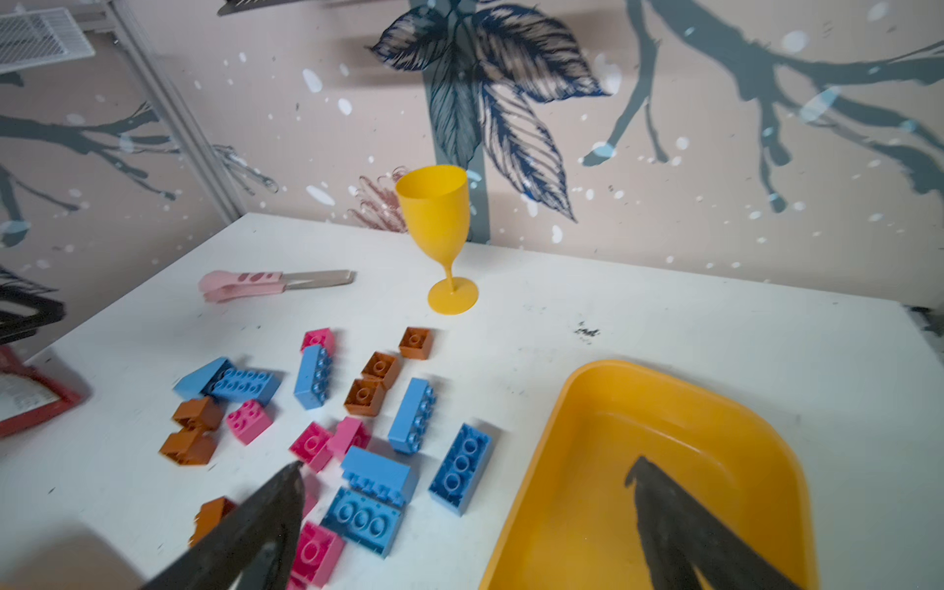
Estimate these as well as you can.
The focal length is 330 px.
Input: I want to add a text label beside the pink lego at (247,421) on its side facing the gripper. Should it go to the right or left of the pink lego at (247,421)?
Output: right
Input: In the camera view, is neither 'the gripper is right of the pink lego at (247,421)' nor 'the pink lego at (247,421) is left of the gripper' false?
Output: yes
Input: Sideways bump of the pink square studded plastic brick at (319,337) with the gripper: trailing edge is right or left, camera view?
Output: right
